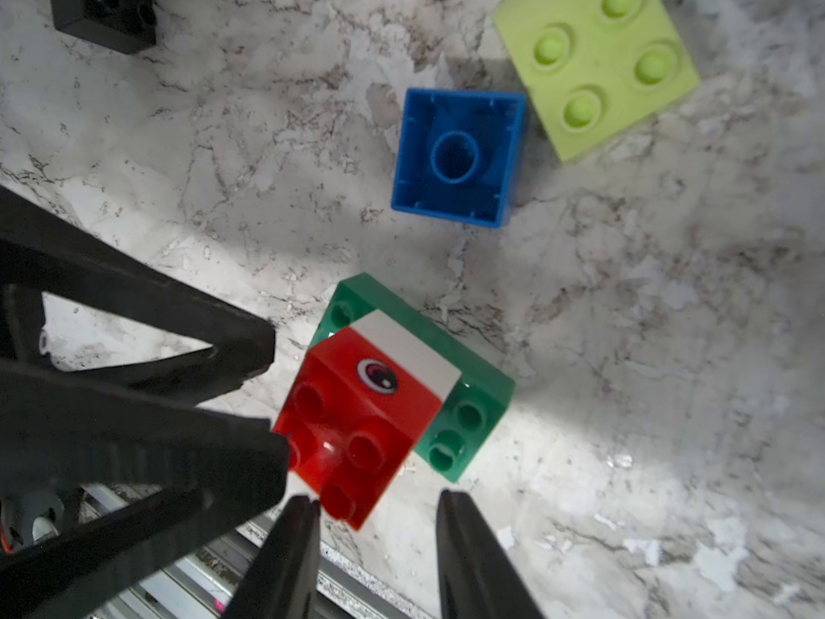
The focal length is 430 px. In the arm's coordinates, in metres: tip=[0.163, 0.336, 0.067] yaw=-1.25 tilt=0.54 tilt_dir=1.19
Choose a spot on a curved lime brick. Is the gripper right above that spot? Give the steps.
Curved lime brick: at (602, 62)
Spot straight below the gripper: (374, 516)
Gap right in the picture ≈ 0.043 m
Gap up in the picture ≈ 0.097 m
Picture right, in the arm's axes = (cos(yaw), sin(yaw)) = (cos(-1.25), sin(-1.25)) = (0.315, -0.949)
Picture up, in the arm's axes = (-sin(yaw), cos(yaw)) = (0.949, 0.315)
Move = gap right * picture right + gap up * picture up = 0.043 * (0.315, -0.949) + 0.097 * (0.949, 0.315) = (0.106, -0.010) m
Target = tip + move = (0.163, 0.336) + (0.106, -0.010) = (0.269, 0.326) m
Length of the move = sqrt(0.106^2 + (-0.010)^2) = 0.106 m
Lined up (within 0.02 m)? 0.106 >= 0.02, so no
